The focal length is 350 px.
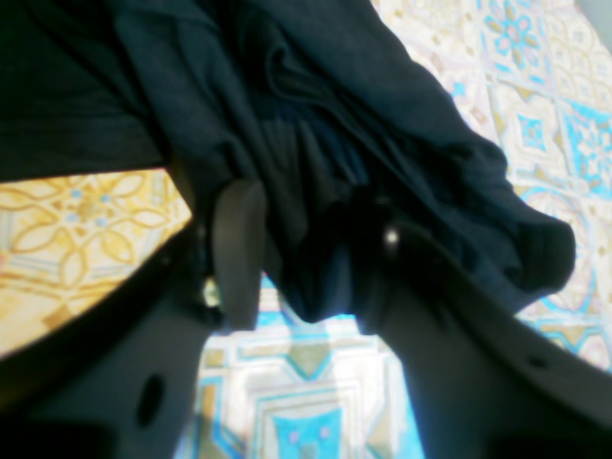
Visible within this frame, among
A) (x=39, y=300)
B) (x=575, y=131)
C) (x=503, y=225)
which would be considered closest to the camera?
(x=39, y=300)

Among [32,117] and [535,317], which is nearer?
[32,117]

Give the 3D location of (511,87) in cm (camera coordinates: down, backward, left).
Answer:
(-10.1, -25.2, -14.7)

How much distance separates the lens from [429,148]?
0.17 metres

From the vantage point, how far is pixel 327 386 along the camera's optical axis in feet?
0.44

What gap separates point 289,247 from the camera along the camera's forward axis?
0.13m

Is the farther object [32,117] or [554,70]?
[554,70]

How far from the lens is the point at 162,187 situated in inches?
4.97

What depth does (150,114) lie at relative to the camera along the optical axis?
0.13 m

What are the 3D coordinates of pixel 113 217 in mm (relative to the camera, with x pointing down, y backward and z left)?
(-4, -116, 65)

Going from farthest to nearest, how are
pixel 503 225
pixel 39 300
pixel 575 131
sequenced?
pixel 575 131
pixel 503 225
pixel 39 300

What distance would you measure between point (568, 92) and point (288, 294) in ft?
1.00

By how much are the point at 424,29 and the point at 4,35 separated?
0.710 feet

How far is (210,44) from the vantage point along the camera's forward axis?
0.14 metres

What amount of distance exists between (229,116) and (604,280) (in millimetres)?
265

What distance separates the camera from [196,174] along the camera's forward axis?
128mm

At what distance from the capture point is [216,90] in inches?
5.54

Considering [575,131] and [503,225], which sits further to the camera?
[575,131]

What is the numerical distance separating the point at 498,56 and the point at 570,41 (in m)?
0.13

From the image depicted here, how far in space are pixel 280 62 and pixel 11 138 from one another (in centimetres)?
10.1

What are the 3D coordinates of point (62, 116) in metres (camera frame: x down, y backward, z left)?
(-0.038, -0.116, 0.082)

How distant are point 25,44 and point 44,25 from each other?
0.01 meters

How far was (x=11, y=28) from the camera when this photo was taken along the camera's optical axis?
0.380 ft
